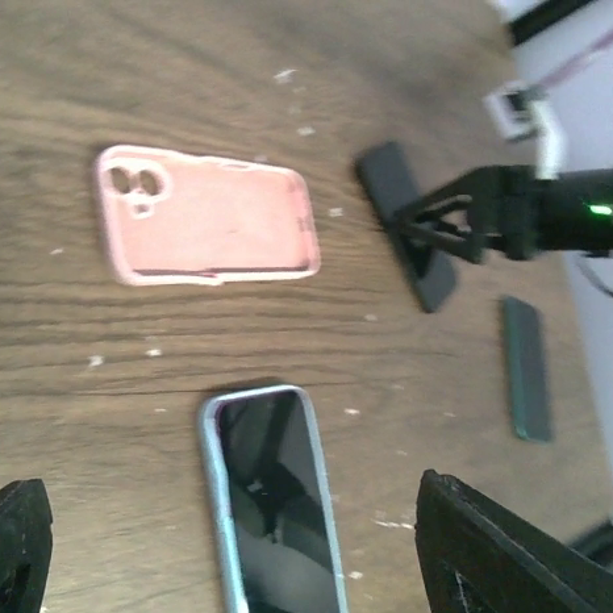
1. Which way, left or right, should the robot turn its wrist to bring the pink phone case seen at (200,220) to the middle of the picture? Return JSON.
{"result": "left"}
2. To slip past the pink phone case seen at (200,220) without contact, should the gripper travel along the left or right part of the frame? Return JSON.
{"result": "right"}
